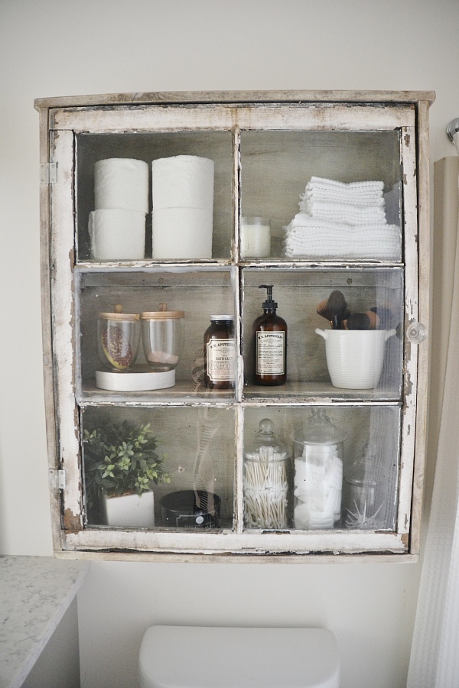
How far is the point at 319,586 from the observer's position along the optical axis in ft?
4.76

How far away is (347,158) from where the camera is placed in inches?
43.9

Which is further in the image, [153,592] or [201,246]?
[153,592]

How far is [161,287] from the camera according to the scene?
3.81 feet

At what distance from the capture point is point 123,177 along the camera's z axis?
1129 mm

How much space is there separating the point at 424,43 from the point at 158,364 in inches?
46.0

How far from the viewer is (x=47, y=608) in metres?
1.19

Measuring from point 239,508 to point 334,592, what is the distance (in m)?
0.57

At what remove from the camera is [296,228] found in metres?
1.12

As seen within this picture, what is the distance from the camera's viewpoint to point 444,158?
1.27 metres

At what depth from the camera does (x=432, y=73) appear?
134cm

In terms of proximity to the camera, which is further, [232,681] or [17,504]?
[17,504]

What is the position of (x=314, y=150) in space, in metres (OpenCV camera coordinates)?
(0.20, -0.46, 1.12)

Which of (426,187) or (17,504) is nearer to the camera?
(426,187)

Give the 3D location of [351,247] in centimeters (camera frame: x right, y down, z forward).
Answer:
(29, -23, 111)

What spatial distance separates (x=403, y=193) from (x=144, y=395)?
0.76 m

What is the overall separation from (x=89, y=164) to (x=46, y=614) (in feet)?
3.58

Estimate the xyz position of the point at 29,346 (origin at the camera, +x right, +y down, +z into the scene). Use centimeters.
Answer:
(-59, 1, 141)

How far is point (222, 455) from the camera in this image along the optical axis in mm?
1152

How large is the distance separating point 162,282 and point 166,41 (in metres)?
0.74

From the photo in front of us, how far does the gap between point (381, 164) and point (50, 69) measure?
3.24ft
